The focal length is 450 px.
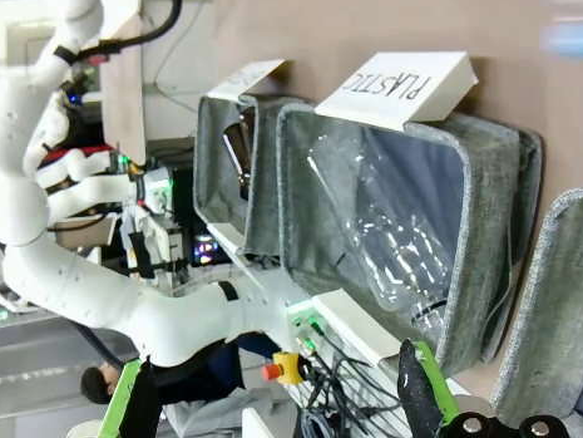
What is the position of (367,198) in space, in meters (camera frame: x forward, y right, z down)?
(0.526, 0.089, -0.024)

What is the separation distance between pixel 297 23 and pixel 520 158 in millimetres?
417

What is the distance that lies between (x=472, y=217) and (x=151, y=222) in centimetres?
191.4

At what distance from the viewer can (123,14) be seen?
69.66 inches

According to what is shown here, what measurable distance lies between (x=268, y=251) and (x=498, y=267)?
14.07 inches

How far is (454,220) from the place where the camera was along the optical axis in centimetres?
42.7

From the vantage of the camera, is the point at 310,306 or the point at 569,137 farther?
the point at 310,306

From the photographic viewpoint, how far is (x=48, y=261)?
65.2 centimetres

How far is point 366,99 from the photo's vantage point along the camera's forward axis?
39.8cm

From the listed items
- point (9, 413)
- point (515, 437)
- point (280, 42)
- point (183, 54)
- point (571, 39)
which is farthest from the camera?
point (9, 413)

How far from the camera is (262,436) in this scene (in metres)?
1.04

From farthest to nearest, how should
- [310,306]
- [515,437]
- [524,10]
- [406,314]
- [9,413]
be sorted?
[9,413], [310,306], [406,314], [524,10], [515,437]

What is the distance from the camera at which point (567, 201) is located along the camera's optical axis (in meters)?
0.23

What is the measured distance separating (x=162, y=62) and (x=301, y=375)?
1371 millimetres

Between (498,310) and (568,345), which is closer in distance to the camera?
(568,345)

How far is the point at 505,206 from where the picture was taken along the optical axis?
0.32 meters

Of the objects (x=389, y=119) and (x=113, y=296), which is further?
(x=113, y=296)

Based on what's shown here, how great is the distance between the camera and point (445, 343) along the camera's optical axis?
335mm

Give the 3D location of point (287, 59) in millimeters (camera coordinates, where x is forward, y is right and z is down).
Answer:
(672, -3, -244)

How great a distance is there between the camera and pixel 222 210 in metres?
0.85

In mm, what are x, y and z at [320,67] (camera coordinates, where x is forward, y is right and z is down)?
(605, 41, -208)

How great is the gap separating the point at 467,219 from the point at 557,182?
0.10 metres

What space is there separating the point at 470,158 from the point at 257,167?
13.61 inches
